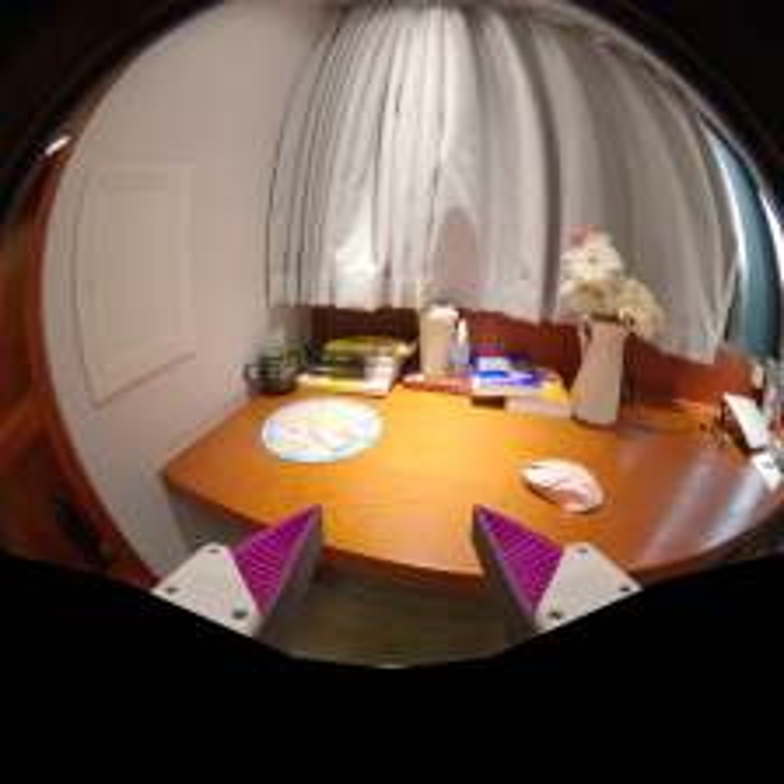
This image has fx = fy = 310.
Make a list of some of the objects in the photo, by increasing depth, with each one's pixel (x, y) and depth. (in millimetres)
1. pink cloth: [565, 484]; 344 mm
2. white flower vase: [596, 390]; 522 mm
3. round blue placemat: [306, 428]; 538 mm
4. book: [554, 400]; 565 mm
5. black cable: [642, 414]; 568 mm
6. dark green mug: [274, 372]; 630 mm
7. clear plastic bottle: [460, 344]; 648 mm
8. book: [498, 372]; 654 mm
9. book: [421, 383]; 685 mm
10. book: [309, 379]; 699 mm
11. book: [372, 344]; 703 mm
12. book: [316, 362]; 717 mm

